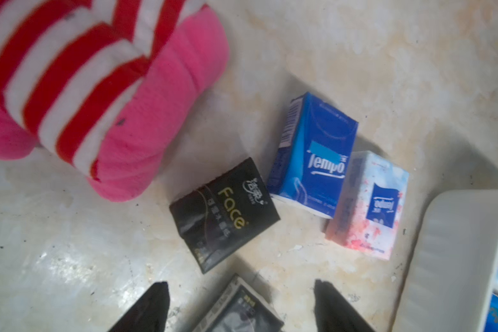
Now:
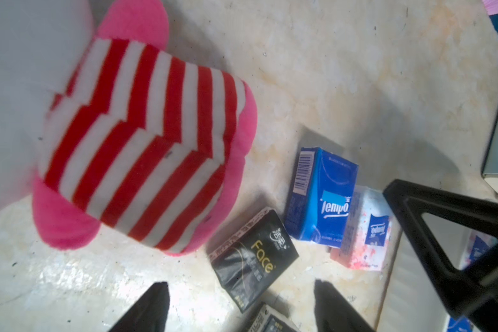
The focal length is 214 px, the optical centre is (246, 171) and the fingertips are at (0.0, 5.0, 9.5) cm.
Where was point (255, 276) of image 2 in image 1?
[220, 230]
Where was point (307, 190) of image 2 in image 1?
[292, 139]
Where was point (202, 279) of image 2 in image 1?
[164, 232]
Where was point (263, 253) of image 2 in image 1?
[232, 203]
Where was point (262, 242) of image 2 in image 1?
[232, 190]
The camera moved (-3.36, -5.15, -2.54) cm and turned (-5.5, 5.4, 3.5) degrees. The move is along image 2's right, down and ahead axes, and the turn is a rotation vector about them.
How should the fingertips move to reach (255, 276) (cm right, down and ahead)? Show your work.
In image 1: (220, 230)
Lens distortion: small
With the camera's turn undone = (220, 230) rotated by (5.5, -5.4, -3.5) degrees = (203, 211)
Parallax in y = 211 - 276 = -65 px
Pixels from centre = 211 - 171 = 40 px
Depth = (focal length * move down - pixels from centre * move ahead) / parallax = (214 * (-5.15) - 40 * (-2.54)) / (-65) = (-1102.1 - (-101.6)) / (-65) = -1000.5 / (-65) = 15.4 cm
Right of the camera ≈ 0.7 cm
Down from the camera ≈ 7.1 cm
From the fingertips = (right, down, depth) - fingertips = (0.7, 7.1, 15.4) - (0.0, 5.0, 9.5) = (0.7, 2.1, 5.9) cm
Between the fingers? no
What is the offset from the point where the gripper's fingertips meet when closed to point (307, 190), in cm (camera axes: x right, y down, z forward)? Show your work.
In image 1: (292, 139)
Lens distortion: small
With the camera's turn undone = (292, 139) rotated by (5.5, -5.4, -3.5) degrees = (269, 116)
Parallax in y = 116 - 190 = -74 px
Pixels from centre = 116 - 171 = -55 px
Depth = (focal length * move down - pixels from centre * move ahead) / parallax = (214 * (-5.15) - (-55) * (-2.54)) / (-74) = (-1102.1 - 139.7) / (-74) = -1241.8 / (-74) = 16.8 cm
Right of the camera = (x - centre x) * depth / focal length = (307 - 246) * 16.8 / 214 = 4.8 cm
Down from the camera = (y - centre y) * depth / focal length = (190 - 171) * 16.8 / 214 = 1.5 cm
From the fingertips = (right, down, depth) - fingertips = (4.8, 1.5, 16.8) - (0.0, 5.0, 9.5) = (4.8, -3.5, 7.3) cm
Between the fingers? no
